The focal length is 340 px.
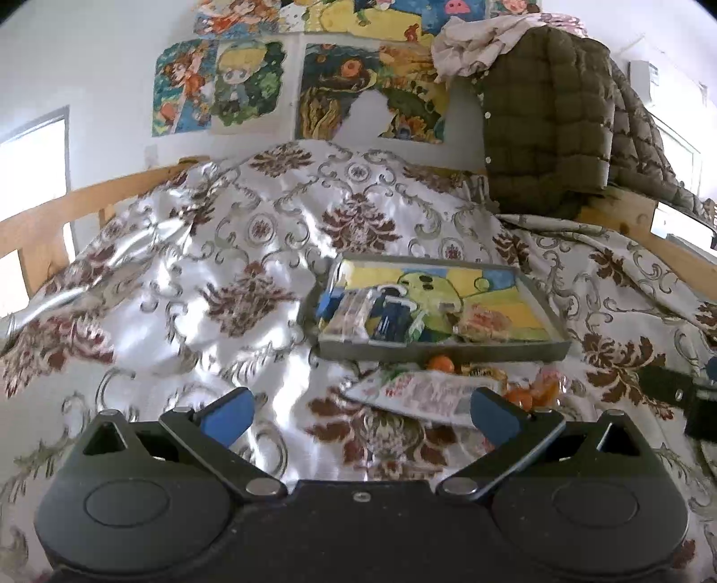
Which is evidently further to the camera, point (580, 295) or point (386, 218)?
point (386, 218)

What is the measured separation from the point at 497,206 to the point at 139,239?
0.908m

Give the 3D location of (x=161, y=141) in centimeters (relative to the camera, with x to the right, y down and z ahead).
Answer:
(-74.8, -62.4, 96.4)

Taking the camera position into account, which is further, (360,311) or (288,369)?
(360,311)

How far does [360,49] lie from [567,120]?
0.732m

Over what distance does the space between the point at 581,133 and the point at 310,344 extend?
2.502 ft

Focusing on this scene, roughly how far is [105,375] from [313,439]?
0.199 meters

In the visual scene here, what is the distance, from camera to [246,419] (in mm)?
121

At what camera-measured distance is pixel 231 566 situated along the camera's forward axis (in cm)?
3.7

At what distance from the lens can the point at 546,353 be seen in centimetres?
40.9

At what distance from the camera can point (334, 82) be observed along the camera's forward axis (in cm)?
96.0

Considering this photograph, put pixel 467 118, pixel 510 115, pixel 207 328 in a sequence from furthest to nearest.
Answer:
pixel 467 118, pixel 510 115, pixel 207 328

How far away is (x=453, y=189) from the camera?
3.268 ft

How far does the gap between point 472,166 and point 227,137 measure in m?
0.907

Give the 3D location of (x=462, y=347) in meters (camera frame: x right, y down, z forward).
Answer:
(0.124, 0.047, 0.404)

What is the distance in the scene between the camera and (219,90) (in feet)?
3.013

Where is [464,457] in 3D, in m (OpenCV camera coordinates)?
(0.097, 0.140, 0.287)

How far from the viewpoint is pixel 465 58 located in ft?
2.612

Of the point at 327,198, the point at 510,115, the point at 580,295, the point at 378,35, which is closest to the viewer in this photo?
the point at 580,295

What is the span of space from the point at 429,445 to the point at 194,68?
1321 mm

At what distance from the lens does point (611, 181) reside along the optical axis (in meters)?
0.618

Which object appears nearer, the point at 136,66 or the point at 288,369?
the point at 288,369

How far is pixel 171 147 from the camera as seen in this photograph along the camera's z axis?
3.226 feet
